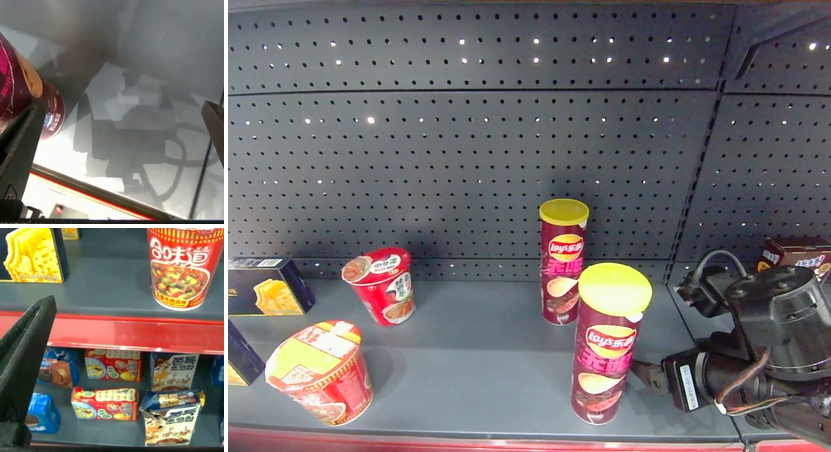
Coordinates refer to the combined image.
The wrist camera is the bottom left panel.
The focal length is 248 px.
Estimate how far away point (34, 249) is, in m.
0.297
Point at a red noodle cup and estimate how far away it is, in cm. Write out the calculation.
Position in the image: (191, 252)
Opposite edges: (148, 234), (217, 264)
Size in pixels = √((217 − 148)² + (264 − 234)²) = 75 px
Physical size ≈ 7.8 cm
Depth = focal length × physical size / size in pixels = 248 × 7.8 / 75 = 25.8 cm
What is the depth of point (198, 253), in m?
0.236
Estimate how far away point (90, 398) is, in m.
0.550
